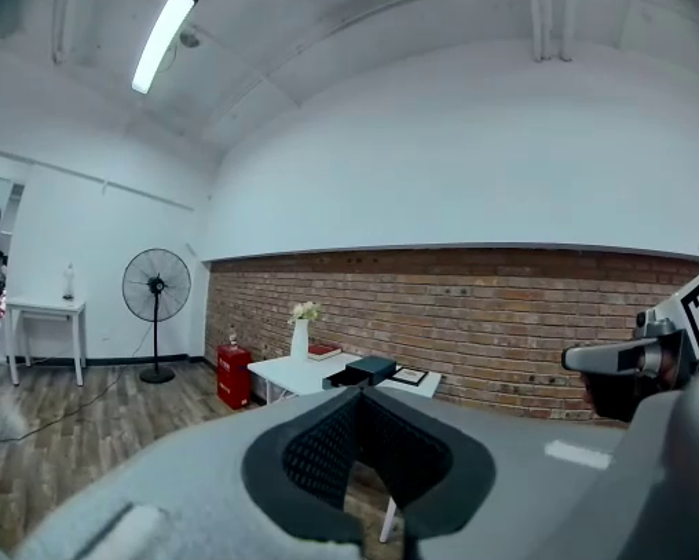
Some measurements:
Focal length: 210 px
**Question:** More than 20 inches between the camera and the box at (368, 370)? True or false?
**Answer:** true

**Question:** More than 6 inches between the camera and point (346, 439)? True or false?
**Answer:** false

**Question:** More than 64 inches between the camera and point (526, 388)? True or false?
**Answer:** false

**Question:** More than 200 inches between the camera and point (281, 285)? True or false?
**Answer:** false

